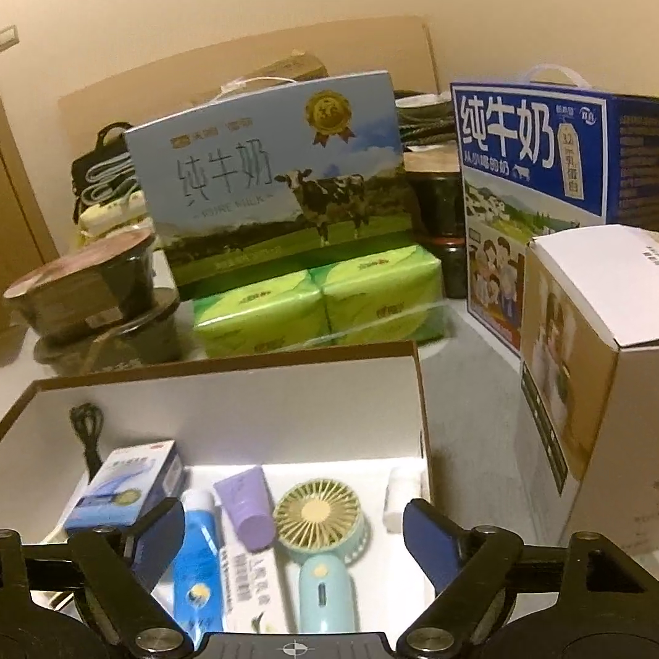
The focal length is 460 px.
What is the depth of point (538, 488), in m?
0.289
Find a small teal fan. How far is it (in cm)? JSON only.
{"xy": [323, 519], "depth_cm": 30.9}
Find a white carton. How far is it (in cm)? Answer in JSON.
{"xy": [635, 370], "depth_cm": 16.4}
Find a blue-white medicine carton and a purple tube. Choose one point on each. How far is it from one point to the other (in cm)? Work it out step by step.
Blue-white medicine carton: pixel (132, 485), depth ≈ 34.0 cm
Purple tube: pixel (246, 506), depth ≈ 31.8 cm
Gap in the image plane ≈ 9.3 cm
Depth gap = 34.0 - 31.8 = 2.2 cm
Straight-line distance = √(gap in the image plane² + depth gap²) = √(9.3² + 2.2²) = 9.6 cm
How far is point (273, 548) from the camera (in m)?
0.308
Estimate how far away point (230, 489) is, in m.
0.361
